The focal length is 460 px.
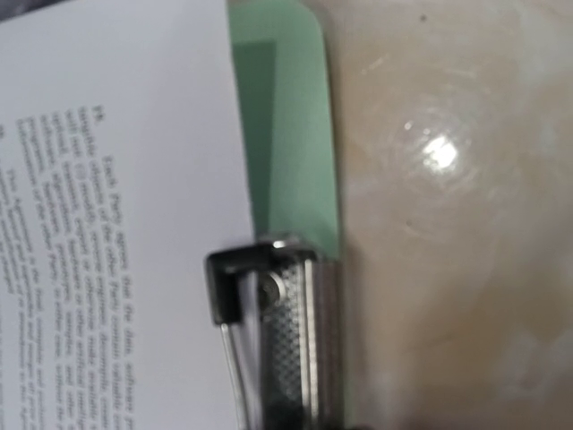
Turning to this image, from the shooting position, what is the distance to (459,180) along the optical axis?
0.311ft

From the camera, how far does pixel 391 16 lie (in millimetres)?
103

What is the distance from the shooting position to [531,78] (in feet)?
0.29

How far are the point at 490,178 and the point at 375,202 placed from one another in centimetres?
2.6

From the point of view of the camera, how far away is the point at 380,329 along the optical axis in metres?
0.10

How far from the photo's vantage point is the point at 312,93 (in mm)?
108

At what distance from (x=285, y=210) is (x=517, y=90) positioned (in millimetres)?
59

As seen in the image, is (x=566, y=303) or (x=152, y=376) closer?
(x=566, y=303)

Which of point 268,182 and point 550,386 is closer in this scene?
point 550,386

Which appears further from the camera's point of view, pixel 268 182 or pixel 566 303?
pixel 268 182

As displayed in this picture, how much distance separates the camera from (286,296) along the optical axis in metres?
0.10

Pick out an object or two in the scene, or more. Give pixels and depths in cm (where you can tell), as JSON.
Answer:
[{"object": "printed sheet", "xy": [116, 223]}, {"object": "metal clip", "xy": [292, 349], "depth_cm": 9.3}]

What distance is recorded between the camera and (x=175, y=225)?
10.9 centimetres

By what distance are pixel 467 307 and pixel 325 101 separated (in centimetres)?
5.7

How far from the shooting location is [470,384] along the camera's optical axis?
90mm

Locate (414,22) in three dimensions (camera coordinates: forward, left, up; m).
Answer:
(0.101, -0.031, 0.046)

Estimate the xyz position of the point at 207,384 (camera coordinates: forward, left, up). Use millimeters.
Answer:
(105, 18, -41)
